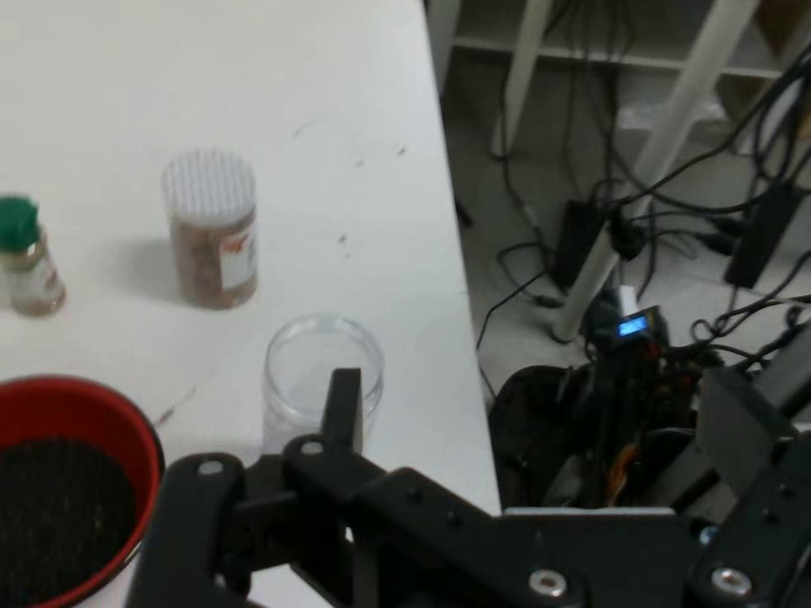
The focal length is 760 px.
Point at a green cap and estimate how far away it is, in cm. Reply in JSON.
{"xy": [18, 212], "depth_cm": 52.4}
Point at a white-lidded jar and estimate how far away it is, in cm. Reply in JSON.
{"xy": [209, 184], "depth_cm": 53.9}
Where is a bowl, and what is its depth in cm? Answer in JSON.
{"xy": [41, 405], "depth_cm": 50.6}
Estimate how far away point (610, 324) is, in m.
1.294
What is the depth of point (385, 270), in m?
0.670
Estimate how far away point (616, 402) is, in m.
0.911
